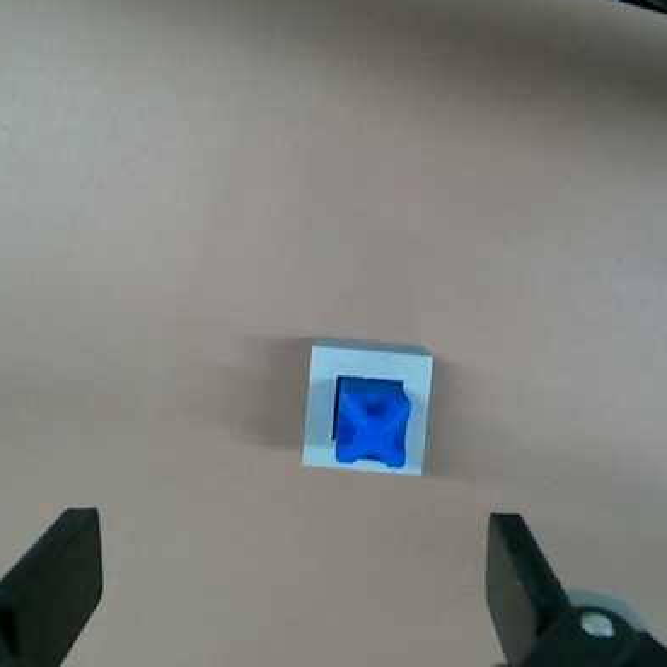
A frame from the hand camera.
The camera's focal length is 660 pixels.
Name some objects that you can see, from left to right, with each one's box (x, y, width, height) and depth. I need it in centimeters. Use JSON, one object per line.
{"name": "light blue square box", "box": [302, 338, 131, 138], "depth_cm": 48.9}
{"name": "blue plastic block", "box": [336, 377, 75, 92], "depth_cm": 44.3}

